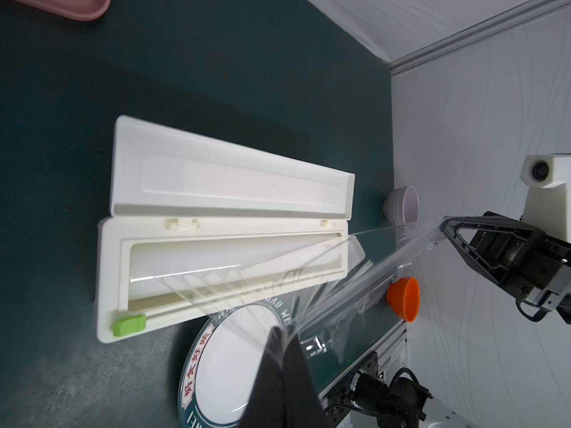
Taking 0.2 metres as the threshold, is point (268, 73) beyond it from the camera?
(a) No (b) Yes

(b)

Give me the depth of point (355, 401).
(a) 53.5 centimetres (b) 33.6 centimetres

(a)

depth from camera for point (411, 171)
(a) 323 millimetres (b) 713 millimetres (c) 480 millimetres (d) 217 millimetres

(b)

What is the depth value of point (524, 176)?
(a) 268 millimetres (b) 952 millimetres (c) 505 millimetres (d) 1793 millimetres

(a)

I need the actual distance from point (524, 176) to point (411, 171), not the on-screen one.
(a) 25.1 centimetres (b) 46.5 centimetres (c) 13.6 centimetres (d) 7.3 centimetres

(b)

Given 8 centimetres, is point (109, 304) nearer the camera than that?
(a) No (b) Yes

(a)

